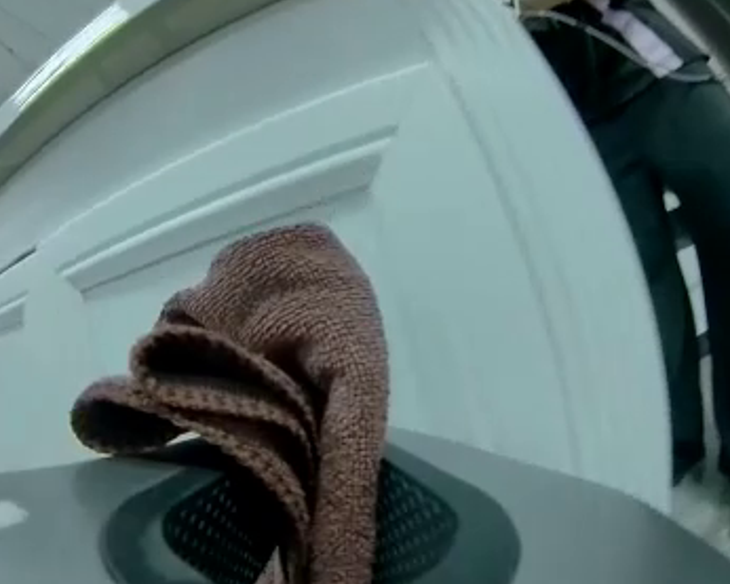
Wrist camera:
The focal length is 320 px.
### Guess how far the cloth at x=266, y=382 is from the lens. Answer in centimetres. A rough figure will do. Answer in JSON.
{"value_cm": 8}

### is the camera less than 20 cm away from the spot at pixel x=450, y=127
Answer in JSON.
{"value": true}

### If you measured from the camera, how much farther would the spot at pixel x=385, y=123 be than the spot at pixel x=309, y=355, in centimetres? A rough figure will do. Answer in JSON.
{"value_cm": 5}

### The spot at pixel x=505, y=55 is how far from the camera, in centimetres? A rough figure will do. Answer in JSON.
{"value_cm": 13}

### Which one is closer to the lens, the spot at pixel x=471, y=173 or the spot at pixel x=45, y=403, in this image? Answer in JSON.
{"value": "spot at pixel x=471, y=173"}

### What's the distance to the spot at pixel x=391, y=76 from the camera position, in centimetres? A rough figure will do. Answer in JSON.
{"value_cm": 13}

